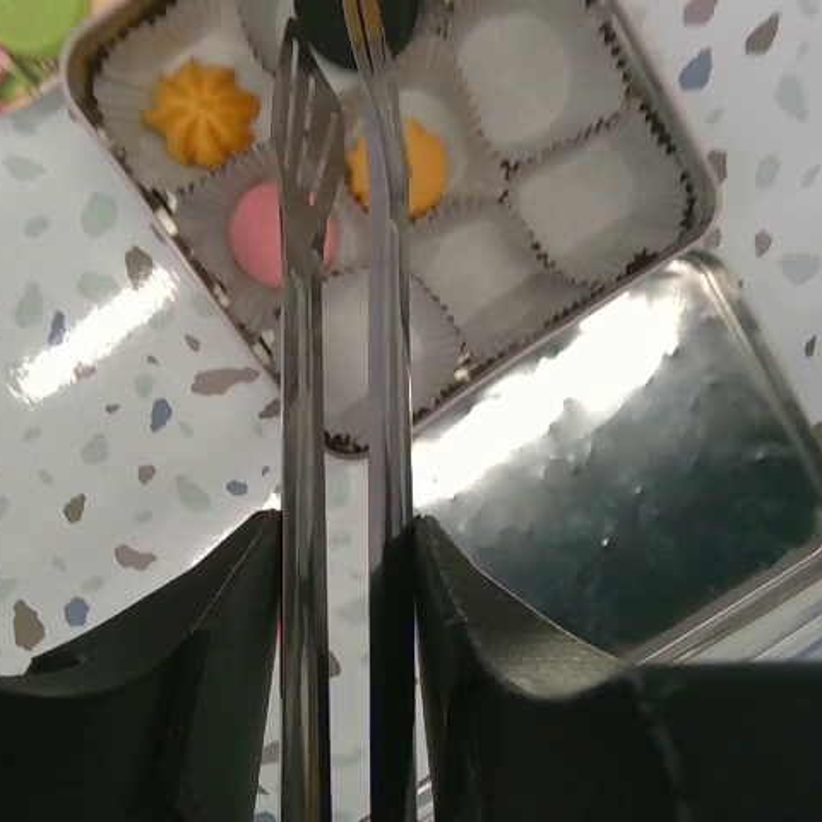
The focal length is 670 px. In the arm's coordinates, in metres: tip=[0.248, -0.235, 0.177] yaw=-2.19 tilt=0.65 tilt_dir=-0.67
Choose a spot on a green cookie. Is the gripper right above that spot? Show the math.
Green cookie: at (16, 33)
Spot straight below the gripper: (345, 405)
Offset right in the picture ≈ -0.129 m
Offset up in the picture ≈ 0.150 m
Picture right, in the arm's axes = (cos(yaw), sin(yaw)) = (cos(-2.19), sin(-2.19)) = (-0.580, -0.814)
Picture up, in the arm's axes = (-sin(yaw), cos(yaw)) = (0.814, -0.580)
Move = offset right * picture right + offset up * picture up = -0.129 * (-0.580, -0.814) + 0.150 * (0.814, -0.580) = (0.197, 0.018) m
Goal = tip + move = (0.248, -0.235) + (0.197, 0.018) = (0.445, -0.217) m
Distance to move = sqrt(0.197^2 + 0.018^2) = 0.198 m
Lined up (within 0.02 m)? 0.198 >= 0.02, so no
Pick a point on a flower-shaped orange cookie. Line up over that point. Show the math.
Flower-shaped orange cookie: at (202, 112)
Spot straight below the gripper: (345, 405)
Offset right in the picture ≈ -0.056 m
Offset up in the picture ≈ 0.120 m
Picture right, in the arm's axes = (cos(yaw), sin(yaw)) = (cos(-2.19), sin(-2.19)) = (-0.580, -0.814)
Picture up, in the arm's axes = (-sin(yaw), cos(yaw)) = (0.814, -0.580)
Move = offset right * picture right + offset up * picture up = -0.056 * (-0.580, -0.814) + 0.120 * (0.814, -0.580) = (0.130, -0.024) m
Goal = tip + move = (0.248, -0.235) + (0.130, -0.024) = (0.378, -0.259) m
Distance to move = sqrt(0.130^2 + (-0.024)^2) = 0.132 m
Lined up before moving (within 0.02 m)? 0.132 >= 0.02, so no
